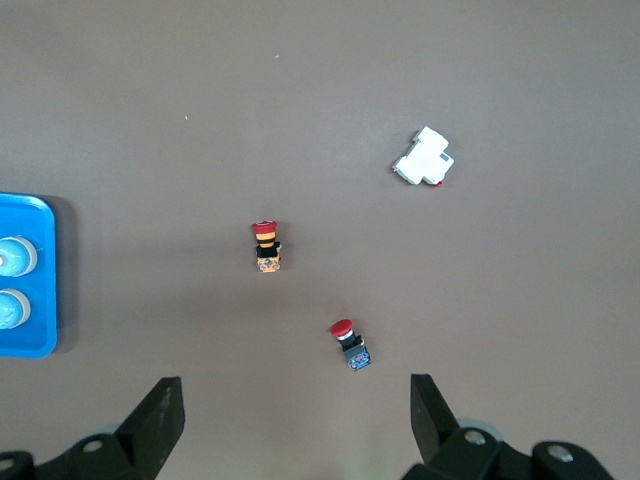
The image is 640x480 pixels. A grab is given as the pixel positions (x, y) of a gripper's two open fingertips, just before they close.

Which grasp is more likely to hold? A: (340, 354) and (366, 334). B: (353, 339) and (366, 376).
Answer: A

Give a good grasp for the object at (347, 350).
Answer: [[336, 349], [367, 334]]

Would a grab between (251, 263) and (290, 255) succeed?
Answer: Yes

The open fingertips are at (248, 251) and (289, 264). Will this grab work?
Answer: Yes

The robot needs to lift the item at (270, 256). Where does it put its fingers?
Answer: [[252, 247], [287, 243]]

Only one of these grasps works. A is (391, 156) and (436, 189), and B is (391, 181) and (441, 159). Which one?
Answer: A

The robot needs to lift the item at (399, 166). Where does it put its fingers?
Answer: [[402, 144], [445, 179]]

